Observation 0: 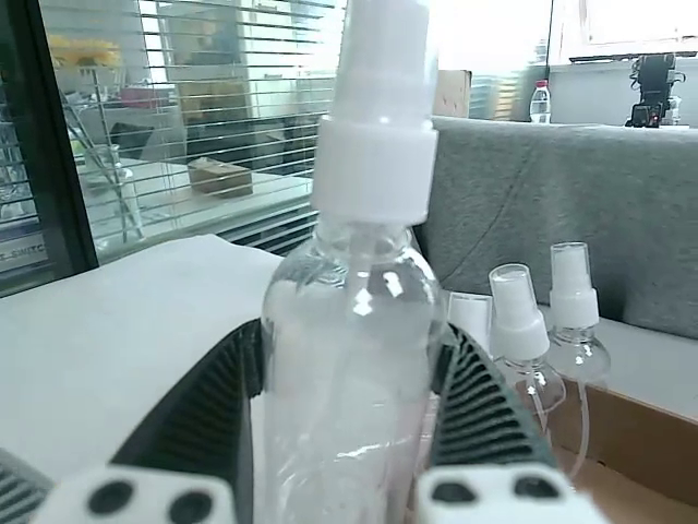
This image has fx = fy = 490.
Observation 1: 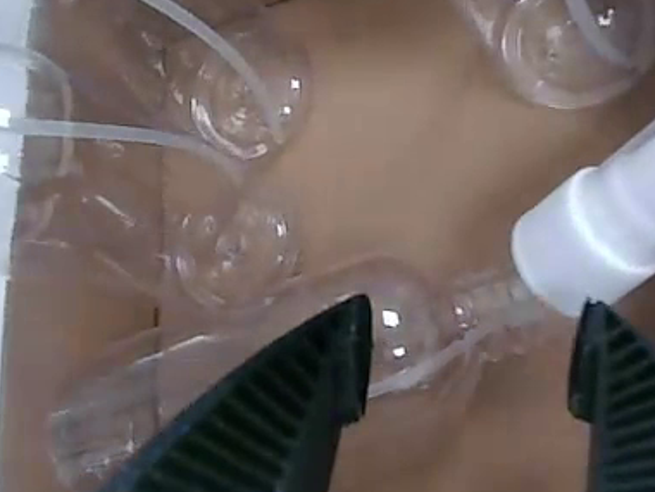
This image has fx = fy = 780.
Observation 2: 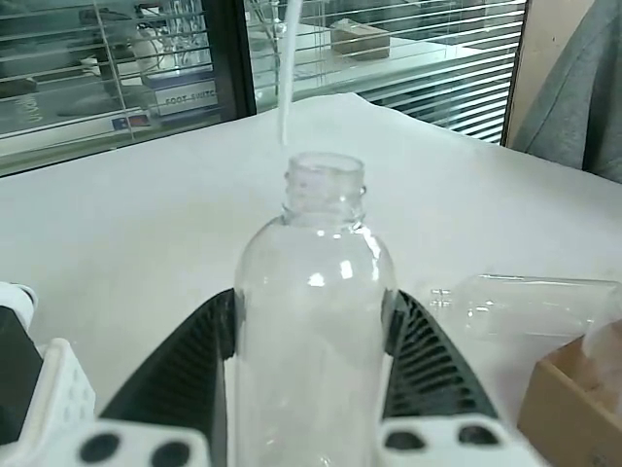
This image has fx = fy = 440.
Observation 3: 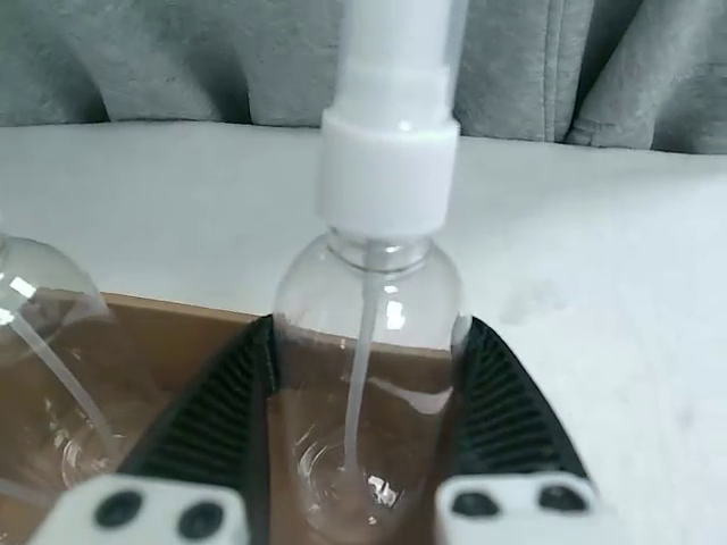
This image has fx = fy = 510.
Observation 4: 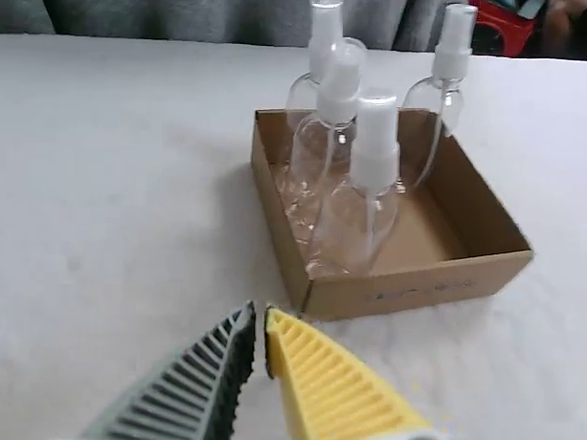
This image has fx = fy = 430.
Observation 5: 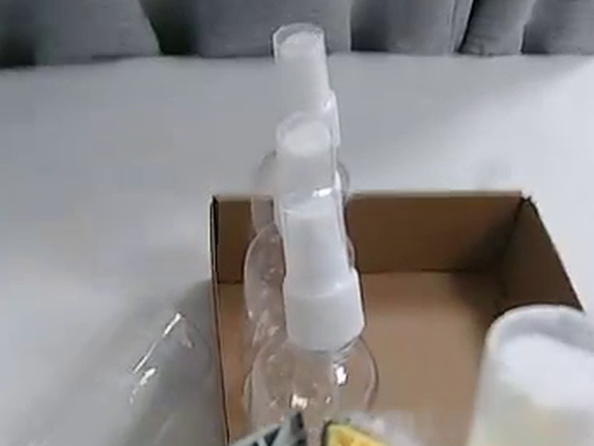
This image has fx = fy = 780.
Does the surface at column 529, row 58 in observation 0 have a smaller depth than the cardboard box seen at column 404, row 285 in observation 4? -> no
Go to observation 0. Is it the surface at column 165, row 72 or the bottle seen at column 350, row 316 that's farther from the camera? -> the surface at column 165, row 72
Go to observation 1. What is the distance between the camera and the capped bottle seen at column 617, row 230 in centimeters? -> 14.2 centimeters
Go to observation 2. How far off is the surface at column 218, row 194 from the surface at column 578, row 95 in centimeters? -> 39.4 centimeters
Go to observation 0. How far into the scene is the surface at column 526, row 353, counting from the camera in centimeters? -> 22.2 centimeters
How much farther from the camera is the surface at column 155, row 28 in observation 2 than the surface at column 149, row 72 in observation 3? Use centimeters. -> 47.4 centimeters
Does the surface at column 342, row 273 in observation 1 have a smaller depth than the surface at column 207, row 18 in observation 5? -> yes
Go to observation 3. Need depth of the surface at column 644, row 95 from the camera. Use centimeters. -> 27.4 centimeters
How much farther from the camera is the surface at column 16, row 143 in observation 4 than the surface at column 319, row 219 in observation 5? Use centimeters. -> 11.8 centimeters
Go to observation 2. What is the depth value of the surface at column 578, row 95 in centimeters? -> 45.4 centimeters
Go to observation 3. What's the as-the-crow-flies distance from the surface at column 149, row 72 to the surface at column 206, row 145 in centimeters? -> 6.0 centimeters
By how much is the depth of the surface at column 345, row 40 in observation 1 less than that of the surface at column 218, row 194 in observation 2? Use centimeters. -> 25.0 centimeters
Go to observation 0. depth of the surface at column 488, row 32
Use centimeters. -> 157.3 centimeters
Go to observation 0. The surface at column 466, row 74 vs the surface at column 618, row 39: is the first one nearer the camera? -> yes
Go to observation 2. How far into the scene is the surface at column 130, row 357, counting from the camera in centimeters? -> 28.9 centimeters
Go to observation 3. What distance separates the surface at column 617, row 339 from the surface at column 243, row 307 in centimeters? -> 16.4 centimeters
